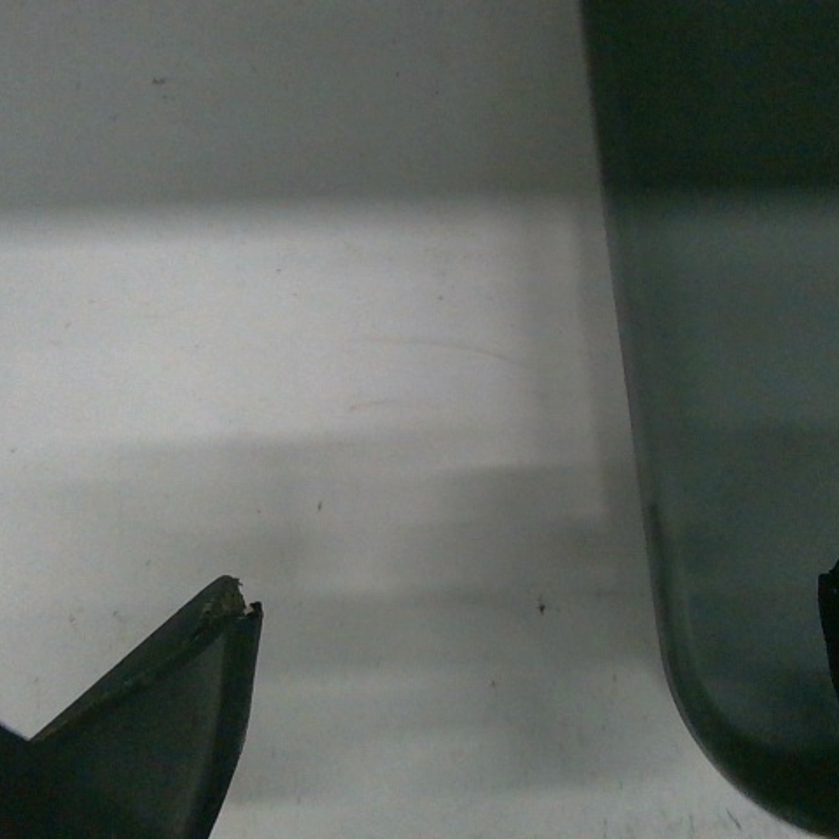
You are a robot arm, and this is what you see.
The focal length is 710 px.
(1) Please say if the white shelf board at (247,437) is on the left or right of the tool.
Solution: left
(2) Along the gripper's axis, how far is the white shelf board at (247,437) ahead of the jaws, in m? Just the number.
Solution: 0.048
